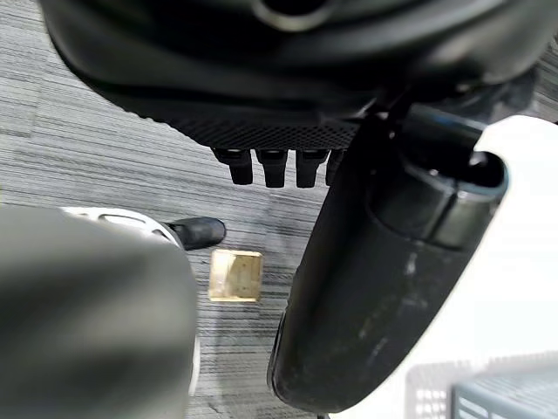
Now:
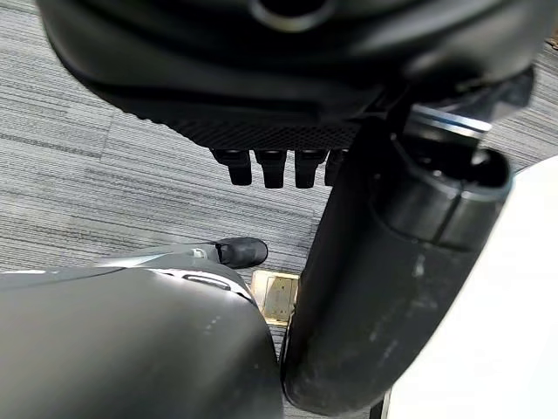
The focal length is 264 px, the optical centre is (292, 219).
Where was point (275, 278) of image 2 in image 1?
[236, 256]
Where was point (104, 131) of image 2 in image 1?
[31, 107]
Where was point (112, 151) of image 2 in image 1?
[43, 129]
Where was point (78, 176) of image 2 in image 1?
[7, 159]
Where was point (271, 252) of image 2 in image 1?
[229, 231]
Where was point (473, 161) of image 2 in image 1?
on the gripper
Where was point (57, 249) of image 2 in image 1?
out of view
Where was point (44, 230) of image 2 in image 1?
out of view
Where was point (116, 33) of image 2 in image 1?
on the gripper
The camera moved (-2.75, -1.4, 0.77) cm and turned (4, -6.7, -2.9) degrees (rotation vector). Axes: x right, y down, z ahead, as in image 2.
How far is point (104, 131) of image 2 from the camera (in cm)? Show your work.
Match in image 1: (31, 107)
Lens distortion: small
Corrected for the turn = (31, 107) rotated by (-4, 6.7, 2.9) degrees = (96, 127)
Shift in x = 96 − 104 = -8 px, too small to triangulate
Depth ≈ 58.5 cm
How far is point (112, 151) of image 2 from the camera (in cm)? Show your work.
Match in image 1: (43, 129)
Lens distortion: small
Corrected for the turn = (43, 129) rotated by (-4, 6.7, 2.9) degrees = (104, 146)
Shift in x = 104 − 112 = -8 px, too small to triangulate
Depth ≈ 58.2 cm
